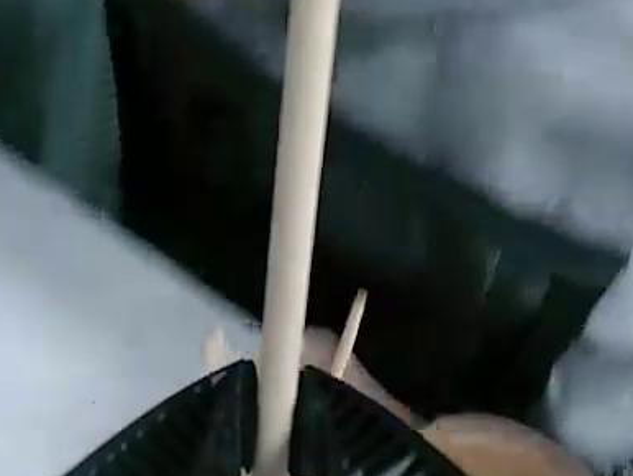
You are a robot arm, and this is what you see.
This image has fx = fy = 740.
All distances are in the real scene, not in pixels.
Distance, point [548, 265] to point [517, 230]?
36 mm
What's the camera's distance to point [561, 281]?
484 mm
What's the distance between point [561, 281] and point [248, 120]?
254 mm
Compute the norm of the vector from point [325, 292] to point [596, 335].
209 mm
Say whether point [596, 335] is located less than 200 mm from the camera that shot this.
no
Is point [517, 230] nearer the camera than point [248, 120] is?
yes
